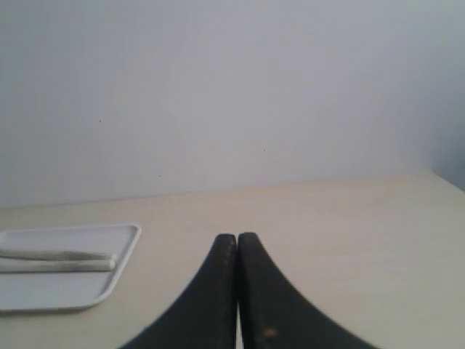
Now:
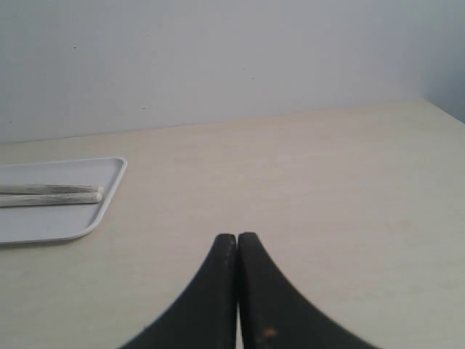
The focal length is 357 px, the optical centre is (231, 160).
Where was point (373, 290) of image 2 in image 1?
out of view
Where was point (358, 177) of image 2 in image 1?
[368, 250]
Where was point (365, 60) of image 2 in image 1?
[370, 136]
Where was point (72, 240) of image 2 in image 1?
[84, 309]
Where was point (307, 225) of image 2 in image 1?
[318, 300]
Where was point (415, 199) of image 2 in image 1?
[427, 276]
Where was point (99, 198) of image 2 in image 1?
[112, 265]
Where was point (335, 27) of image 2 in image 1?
[340, 106]
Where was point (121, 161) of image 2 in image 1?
[135, 228]
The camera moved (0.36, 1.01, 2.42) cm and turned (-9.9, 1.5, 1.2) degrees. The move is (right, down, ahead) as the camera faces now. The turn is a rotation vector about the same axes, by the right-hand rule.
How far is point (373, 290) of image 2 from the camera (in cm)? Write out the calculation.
Match in image 1: out of view, so can't triangulate
Estimated depth ≈ 33.1 cm
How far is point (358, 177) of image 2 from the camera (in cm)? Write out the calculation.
Match in image 1: (368, 250)
Lens distortion: small
Corrected for the turn = (368, 250) rotated by (9.9, -1.5, -1.2) degrees = (355, 183)
Disparity in y = 183 - 177 = 6 px, too small to triangulate
Estimated depth ≈ 49.2 cm
